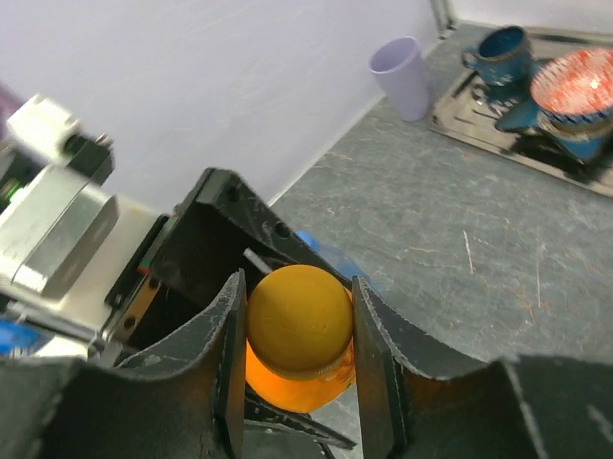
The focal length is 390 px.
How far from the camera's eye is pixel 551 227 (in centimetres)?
49.3

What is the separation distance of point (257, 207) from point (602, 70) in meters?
0.577

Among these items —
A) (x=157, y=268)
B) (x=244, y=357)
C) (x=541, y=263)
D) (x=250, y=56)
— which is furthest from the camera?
(x=250, y=56)

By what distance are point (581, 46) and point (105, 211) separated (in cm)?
75.3

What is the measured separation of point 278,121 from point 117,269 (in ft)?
2.173

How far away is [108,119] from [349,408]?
1.885 ft

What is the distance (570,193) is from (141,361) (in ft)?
1.889

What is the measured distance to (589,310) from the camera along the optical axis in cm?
42.5

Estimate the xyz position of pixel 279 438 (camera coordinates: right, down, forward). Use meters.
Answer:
(-0.036, 0.282, 0.524)

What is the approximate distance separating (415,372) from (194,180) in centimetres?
75.3

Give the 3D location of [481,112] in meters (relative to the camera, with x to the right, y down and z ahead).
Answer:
(0.293, -0.196, 0.648)

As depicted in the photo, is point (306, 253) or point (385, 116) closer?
point (306, 253)

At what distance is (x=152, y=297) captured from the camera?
177mm

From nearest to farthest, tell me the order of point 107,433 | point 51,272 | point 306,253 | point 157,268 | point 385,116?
point 107,433 < point 51,272 < point 157,268 < point 306,253 < point 385,116

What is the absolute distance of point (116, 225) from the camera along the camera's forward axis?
6.82 inches

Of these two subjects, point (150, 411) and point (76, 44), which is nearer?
point (150, 411)

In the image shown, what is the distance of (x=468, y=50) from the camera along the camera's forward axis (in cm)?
66.2

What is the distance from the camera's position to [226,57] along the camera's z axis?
2.230 feet

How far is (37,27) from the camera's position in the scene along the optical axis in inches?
21.09

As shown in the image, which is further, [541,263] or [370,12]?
[370,12]

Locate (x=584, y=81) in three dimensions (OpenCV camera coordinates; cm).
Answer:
(39.1, -20.8, 54.0)

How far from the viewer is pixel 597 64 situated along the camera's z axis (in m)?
0.526

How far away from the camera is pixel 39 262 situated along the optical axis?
0.125 meters
